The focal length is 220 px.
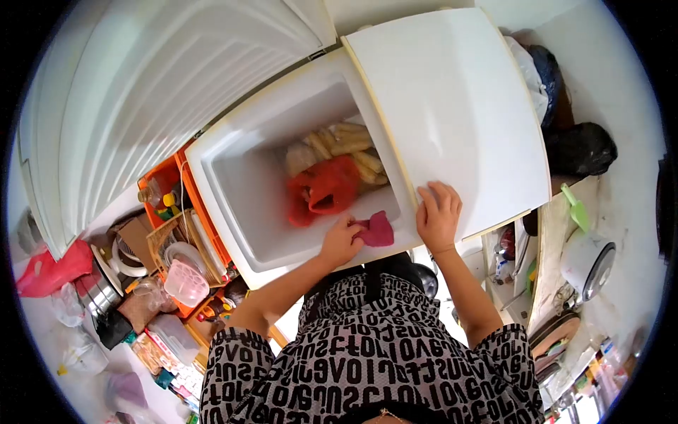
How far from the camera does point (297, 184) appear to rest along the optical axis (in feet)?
2.729

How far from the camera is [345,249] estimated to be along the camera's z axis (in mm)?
480

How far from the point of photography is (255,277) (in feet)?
2.120

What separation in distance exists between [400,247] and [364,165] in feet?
1.832

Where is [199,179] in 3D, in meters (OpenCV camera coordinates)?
(-0.444, -0.094, 0.578)

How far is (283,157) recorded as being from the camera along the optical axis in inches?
39.04

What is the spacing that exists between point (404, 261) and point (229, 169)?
0.646 metres

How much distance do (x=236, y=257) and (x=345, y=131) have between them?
0.788 m

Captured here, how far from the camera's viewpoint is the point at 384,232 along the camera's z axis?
518 mm

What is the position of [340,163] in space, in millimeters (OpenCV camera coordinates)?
(3, -199, 938)

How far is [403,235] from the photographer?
0.506m

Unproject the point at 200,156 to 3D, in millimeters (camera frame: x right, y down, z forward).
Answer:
(-438, -167, 567)

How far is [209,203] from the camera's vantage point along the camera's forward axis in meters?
0.592

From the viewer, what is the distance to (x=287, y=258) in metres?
0.621

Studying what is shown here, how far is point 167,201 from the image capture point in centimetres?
53.9

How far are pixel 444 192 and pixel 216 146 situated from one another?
61.5 centimetres
